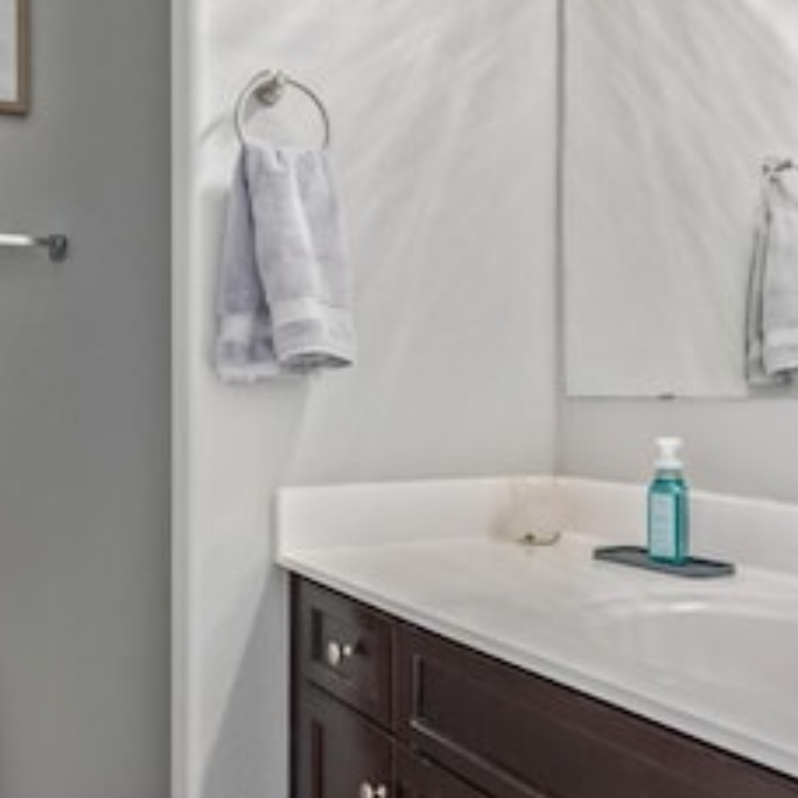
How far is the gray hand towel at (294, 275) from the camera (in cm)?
156.5
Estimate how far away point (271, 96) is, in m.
1.615
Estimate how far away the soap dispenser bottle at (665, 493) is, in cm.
150.0
